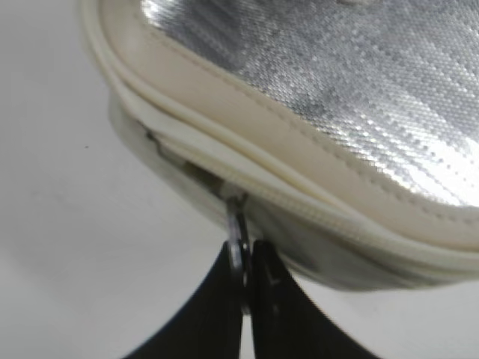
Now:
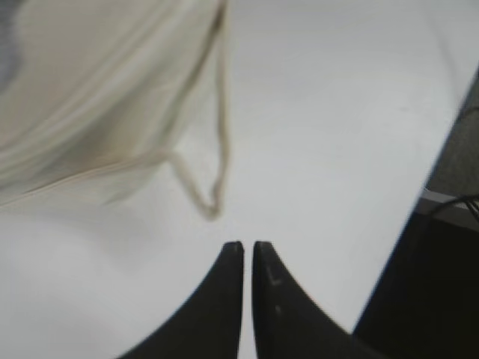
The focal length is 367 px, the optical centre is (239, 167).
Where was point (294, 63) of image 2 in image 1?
out of view
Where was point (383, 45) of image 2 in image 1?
out of view
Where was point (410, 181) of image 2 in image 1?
out of view
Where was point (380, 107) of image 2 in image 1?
out of view
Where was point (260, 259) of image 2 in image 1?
on the gripper
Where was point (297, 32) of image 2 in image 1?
out of view
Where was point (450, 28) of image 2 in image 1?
out of view
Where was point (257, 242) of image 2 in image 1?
on the gripper
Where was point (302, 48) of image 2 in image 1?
out of view
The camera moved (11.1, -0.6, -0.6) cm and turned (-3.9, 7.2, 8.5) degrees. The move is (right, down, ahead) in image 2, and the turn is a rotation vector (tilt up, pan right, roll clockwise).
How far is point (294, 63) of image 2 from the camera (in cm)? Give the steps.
Match in image 1: out of view, so can't triangulate
Depth by eye ≈ 27.3 cm
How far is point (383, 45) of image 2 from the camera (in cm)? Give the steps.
Match in image 1: out of view, so can't triangulate
Depth by eye ≈ 28.4 cm
